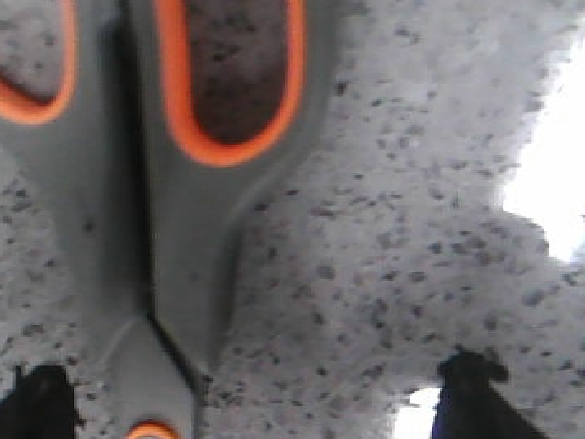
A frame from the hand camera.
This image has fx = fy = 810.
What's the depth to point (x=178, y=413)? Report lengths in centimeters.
14.5
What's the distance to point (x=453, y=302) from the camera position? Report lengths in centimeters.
14.2
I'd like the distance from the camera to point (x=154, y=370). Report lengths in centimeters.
14.3
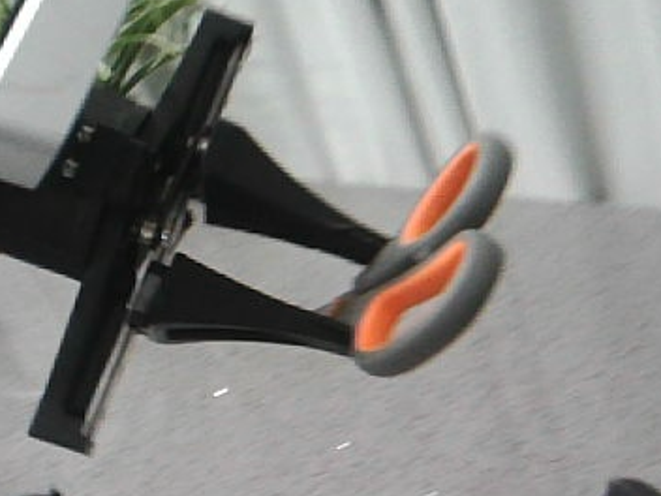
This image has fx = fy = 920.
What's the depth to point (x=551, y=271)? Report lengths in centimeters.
70.8
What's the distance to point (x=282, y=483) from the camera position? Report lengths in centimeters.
58.0
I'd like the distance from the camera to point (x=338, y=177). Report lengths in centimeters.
105.9
